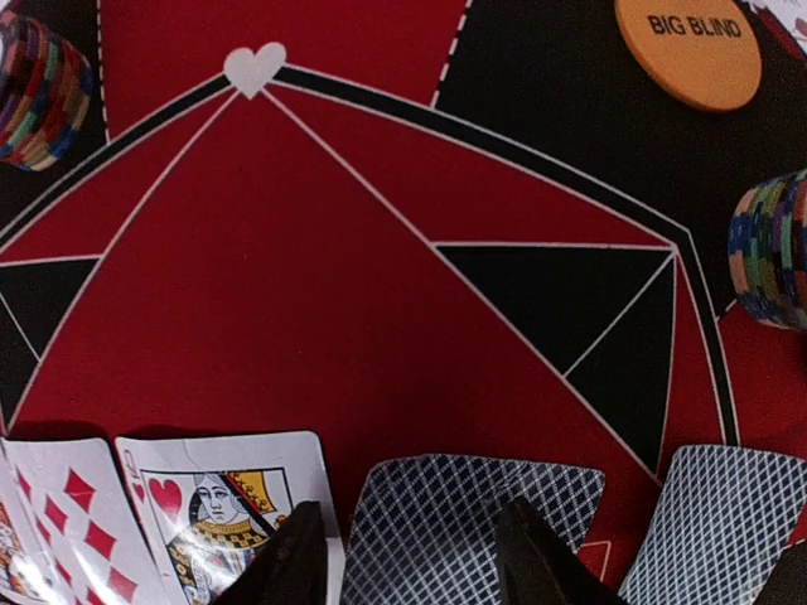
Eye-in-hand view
In the left-right direction, how far is the orange round chip from the fingers in centimetres? Format: JSON Use signs: + is right.
Answer:
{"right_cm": 7.7}
distance from camera to the card at (211, 498) in centimetres? Format: JSON
Answer:
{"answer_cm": 9.3}
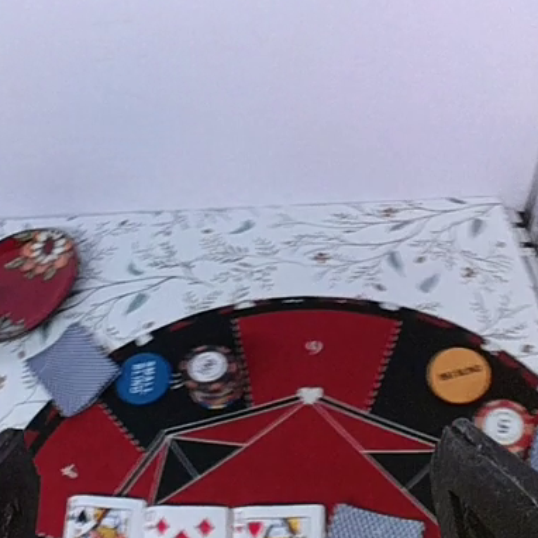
In the left-right direction, how far is the blue round chip from the fingers in centimetres? Format: JSON Count right as positive.
Answer:
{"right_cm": -6.9}
distance from camera to the blue round chip in centimetres? Format: JSON
Answer:
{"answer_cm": 37.2}
